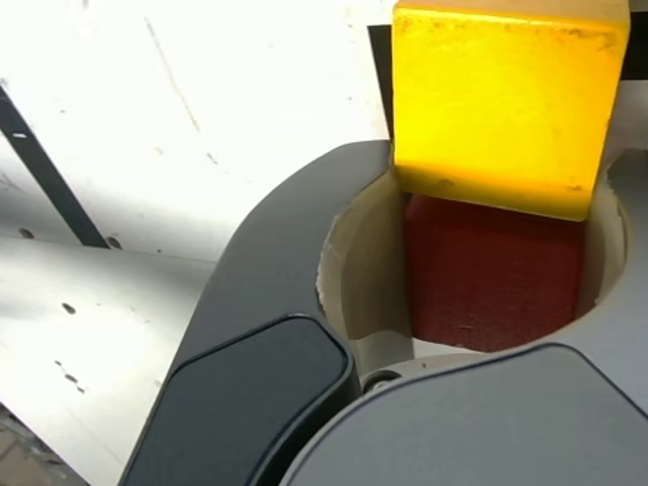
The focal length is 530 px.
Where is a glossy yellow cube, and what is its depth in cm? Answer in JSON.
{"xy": [502, 115], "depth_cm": 9.8}
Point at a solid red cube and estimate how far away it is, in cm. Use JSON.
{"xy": [494, 271], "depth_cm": 11.4}
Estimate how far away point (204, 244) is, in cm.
24.6
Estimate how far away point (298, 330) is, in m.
0.073
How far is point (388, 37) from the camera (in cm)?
15.4
